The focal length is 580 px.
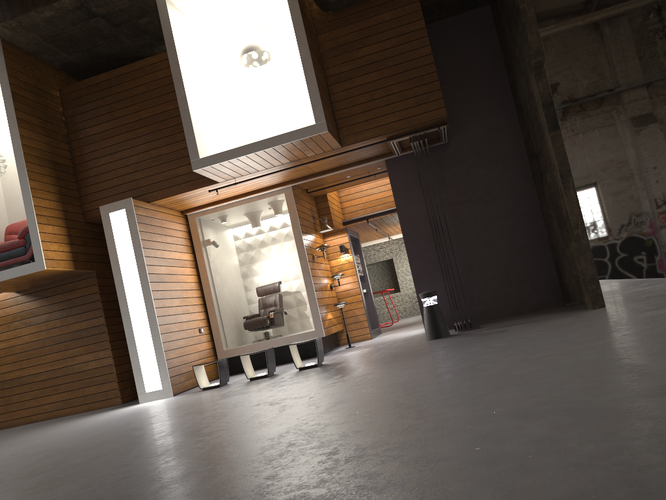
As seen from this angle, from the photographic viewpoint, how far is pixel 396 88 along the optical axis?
27.7 feet

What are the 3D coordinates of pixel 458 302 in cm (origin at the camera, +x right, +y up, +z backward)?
(208, -39, -958)

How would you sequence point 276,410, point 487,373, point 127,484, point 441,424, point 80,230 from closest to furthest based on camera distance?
point 441,424 → point 127,484 → point 487,373 → point 276,410 → point 80,230

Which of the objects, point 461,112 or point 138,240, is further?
point 461,112

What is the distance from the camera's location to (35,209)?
840 cm

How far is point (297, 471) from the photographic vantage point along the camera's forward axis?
8.92ft

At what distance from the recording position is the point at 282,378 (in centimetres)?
754

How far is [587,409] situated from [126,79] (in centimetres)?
896

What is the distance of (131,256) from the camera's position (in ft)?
28.8

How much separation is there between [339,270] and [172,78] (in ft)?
15.5

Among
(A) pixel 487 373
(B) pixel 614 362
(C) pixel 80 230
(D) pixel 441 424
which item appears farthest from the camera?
(C) pixel 80 230

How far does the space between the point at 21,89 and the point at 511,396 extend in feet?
28.4

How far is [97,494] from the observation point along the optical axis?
3200mm

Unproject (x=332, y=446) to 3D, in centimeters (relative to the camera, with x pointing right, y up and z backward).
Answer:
(-1, -89, -308)

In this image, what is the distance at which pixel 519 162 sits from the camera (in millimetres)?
9392

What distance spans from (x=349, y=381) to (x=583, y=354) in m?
2.28

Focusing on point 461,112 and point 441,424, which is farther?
point 461,112

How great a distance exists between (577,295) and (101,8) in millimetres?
7966

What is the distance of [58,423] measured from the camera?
8507mm

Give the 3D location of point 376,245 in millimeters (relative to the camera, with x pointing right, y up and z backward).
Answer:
(1455, 1111, -19383)

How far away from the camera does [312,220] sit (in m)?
11.1

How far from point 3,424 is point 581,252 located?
9.52 m

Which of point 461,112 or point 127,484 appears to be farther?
point 461,112
